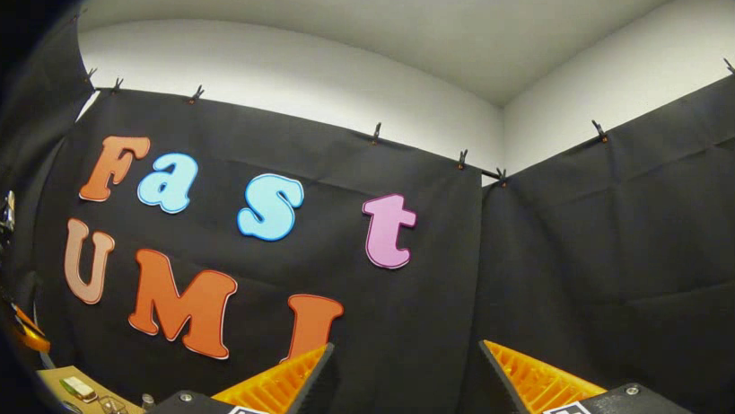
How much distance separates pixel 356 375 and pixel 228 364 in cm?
39.1

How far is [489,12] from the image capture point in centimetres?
140.8

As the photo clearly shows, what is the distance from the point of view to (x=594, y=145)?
620 millimetres

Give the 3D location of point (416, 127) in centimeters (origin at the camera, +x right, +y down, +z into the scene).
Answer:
(36.2, -68.6, 206.9)

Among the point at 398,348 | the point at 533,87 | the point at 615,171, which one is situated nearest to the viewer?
the point at 615,171

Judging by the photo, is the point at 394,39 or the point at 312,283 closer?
the point at 312,283

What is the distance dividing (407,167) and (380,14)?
1727 mm

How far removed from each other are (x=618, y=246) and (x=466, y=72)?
217.0cm

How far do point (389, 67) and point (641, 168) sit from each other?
86.14 inches

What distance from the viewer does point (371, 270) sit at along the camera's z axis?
33.35 inches

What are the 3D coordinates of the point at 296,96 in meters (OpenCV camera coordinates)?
(-0.526, -0.892, 1.859)

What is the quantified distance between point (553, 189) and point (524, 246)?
0.233 meters

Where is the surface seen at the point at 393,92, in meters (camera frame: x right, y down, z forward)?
(0.184, -1.038, 2.110)

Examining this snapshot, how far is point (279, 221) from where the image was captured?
2.741 ft

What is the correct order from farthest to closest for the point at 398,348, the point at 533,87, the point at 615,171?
the point at 533,87 > the point at 398,348 > the point at 615,171

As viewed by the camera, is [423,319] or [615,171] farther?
[423,319]

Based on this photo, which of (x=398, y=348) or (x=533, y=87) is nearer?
(x=398, y=348)

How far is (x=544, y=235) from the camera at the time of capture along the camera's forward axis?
29.58 inches

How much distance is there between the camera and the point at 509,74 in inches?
75.56

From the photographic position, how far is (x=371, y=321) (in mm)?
783

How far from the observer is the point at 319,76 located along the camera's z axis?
6.394 feet

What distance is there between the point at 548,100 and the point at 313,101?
170.2 cm

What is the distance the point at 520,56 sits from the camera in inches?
66.00
